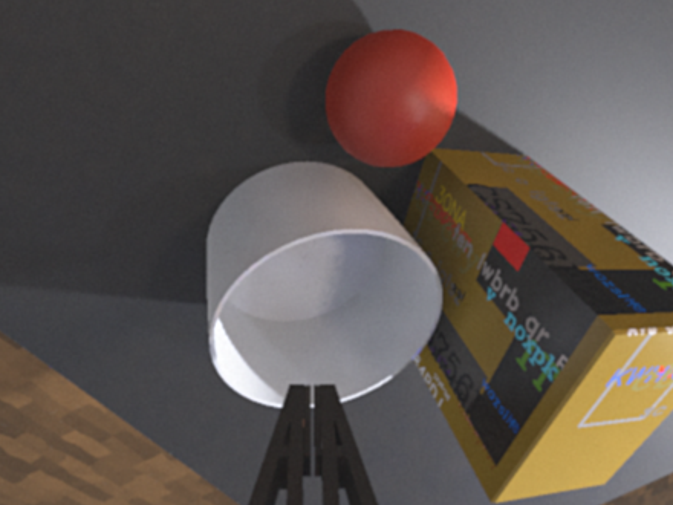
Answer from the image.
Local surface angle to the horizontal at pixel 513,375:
90°
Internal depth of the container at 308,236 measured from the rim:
4.4 centimetres
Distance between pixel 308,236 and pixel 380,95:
4.3 centimetres
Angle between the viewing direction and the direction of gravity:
39°
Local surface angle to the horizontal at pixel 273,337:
86°
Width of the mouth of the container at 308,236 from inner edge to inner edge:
7.6 centimetres
